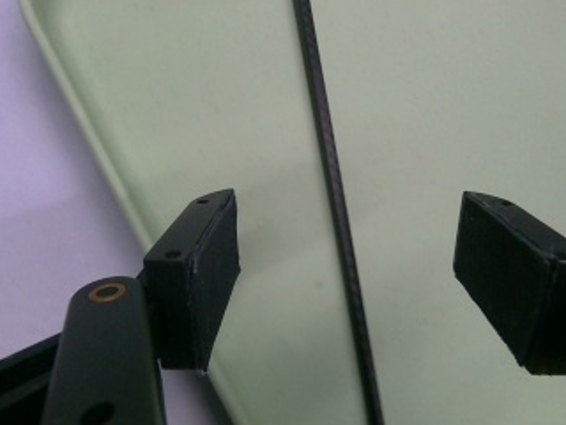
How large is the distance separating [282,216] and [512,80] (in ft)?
0.524

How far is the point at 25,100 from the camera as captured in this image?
122mm

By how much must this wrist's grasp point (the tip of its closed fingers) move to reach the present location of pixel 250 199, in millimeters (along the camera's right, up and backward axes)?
(-29, 7, -22)

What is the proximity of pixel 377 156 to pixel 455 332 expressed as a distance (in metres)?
0.077

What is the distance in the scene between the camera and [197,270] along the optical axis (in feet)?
0.232

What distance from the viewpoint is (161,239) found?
0.076m

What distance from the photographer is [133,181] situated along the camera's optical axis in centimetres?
12.1

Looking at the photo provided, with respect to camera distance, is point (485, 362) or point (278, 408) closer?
point (278, 408)

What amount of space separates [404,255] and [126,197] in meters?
0.101

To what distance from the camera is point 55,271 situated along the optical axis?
0.112 metres

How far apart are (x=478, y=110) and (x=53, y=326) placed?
0.195 m

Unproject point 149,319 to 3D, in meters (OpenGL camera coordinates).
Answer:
(-0.023, -0.018, -0.067)

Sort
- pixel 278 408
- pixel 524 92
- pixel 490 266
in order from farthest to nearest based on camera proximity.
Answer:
1. pixel 524 92
2. pixel 278 408
3. pixel 490 266

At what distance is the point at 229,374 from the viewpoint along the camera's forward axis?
11.5cm

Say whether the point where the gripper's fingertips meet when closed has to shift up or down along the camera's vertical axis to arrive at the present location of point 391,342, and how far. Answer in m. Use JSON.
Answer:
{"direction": "down", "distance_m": 0.045}

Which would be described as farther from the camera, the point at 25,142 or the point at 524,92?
the point at 524,92

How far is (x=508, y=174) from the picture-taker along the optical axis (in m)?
0.181

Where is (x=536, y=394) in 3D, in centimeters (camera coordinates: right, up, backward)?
(10.7, -7.6, -15.3)

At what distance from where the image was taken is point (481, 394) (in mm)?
144

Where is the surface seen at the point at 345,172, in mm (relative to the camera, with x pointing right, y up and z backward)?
(25, 16, -149)

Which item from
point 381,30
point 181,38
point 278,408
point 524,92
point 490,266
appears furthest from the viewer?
point 524,92

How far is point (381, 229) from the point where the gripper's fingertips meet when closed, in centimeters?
4.2

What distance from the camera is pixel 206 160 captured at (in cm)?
13.1

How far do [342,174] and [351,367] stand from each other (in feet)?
0.230

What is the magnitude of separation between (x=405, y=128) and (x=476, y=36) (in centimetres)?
8.4

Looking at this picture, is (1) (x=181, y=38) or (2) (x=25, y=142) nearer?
(2) (x=25, y=142)

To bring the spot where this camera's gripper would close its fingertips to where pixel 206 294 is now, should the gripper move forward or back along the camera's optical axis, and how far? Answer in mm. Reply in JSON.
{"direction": "back", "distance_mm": 35}
